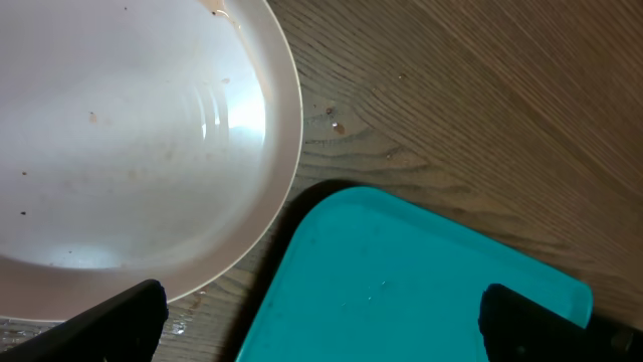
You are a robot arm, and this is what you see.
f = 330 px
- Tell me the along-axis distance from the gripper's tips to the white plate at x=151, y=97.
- 9.9 centimeters from the fingertips.
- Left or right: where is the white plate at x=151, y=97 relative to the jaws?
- Left, I think.
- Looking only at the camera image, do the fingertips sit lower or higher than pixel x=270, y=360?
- The fingertips are higher in the camera image.
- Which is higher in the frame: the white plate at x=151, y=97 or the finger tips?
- The white plate at x=151, y=97 is higher in the frame.
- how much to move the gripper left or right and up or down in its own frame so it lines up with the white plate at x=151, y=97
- It's 8.9 centimeters left and 3.8 centimeters up in the gripper's frame.
